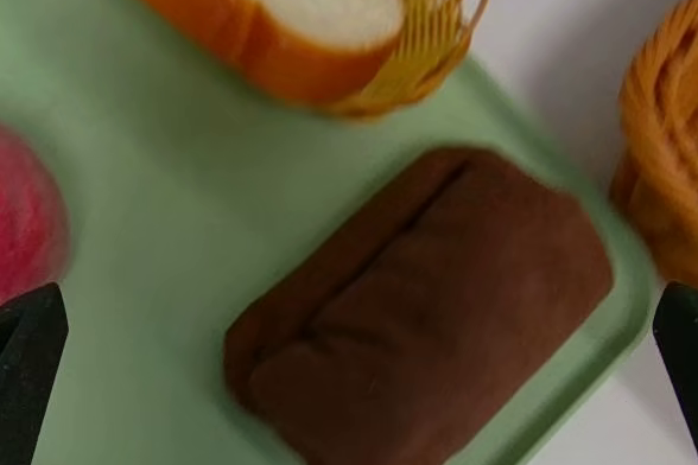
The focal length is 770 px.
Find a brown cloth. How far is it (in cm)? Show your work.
Pixel: (413, 322)
Edge pixels: (292, 446), (549, 188)
Size in the image = √((549 − 292)² + (446 − 188)²) = 364 px
Actual size ≈ 12.3 cm
Distance = focal length × actual size ÷ size in the image = 770 × 12.3 ÷ 364 = 26.0 cm
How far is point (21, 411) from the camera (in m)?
0.101
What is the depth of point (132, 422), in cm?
27.7
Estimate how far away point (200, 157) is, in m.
0.301
